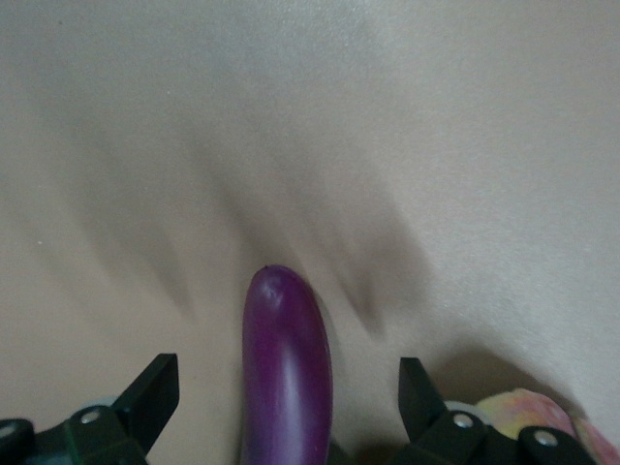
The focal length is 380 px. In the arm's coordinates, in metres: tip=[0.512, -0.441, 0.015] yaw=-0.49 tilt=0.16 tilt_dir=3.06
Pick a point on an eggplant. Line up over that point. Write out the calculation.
Eggplant: at (288, 368)
Where the gripper would land: (289, 378)
Offset right in the image ≈ 0.005 m
Offset up in the image ≈ 0.015 m
Image right, in the arm's axes = (cos(yaw), sin(yaw)) = (cos(-0.49), sin(-0.49)) = (0.882, -0.471)
Image up, in the arm's axes = (-sin(yaw), cos(yaw)) = (0.471, 0.882)
Move = offset right × image right + offset up × image up = 0.005 × (0.882, -0.471) + 0.015 × (0.471, 0.882) = (0.011, 0.011) m
New position = tip + move = (0.512, -0.441) + (0.011, 0.011) = (0.523, -0.430) m
Length of the move = √(0.011² + 0.011²) = 0.016 m
Lined up already (within 0.02 m)? 0.016 < 0.02, so yes
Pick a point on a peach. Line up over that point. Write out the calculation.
Peach: at (528, 411)
Where the gripper would land: (289, 378)
Offset right in the image ≈ 0.097 m
Offset up in the image ≈ -0.005 m
Image right, in the arm's axes = (cos(yaw), sin(yaw)) = (cos(-0.49), sin(-0.49)) = (0.882, -0.471)
Image up, in the arm's axes = (-sin(yaw), cos(yaw)) = (0.471, 0.882)
Move = offset right × image right + offset up × image up = 0.097 × (0.882, -0.471) + (-0.005) × (0.471, 0.882) = (0.083, -0.050) m
New position = tip + move = (0.512, -0.441) + (0.083, -0.050) = (0.595, -0.491) m
Length of the move = √(0.083² + (-0.050)²) = 0.097 m
Lined up already (within 0.02 m)? 0.097 ≥ 0.02, so no
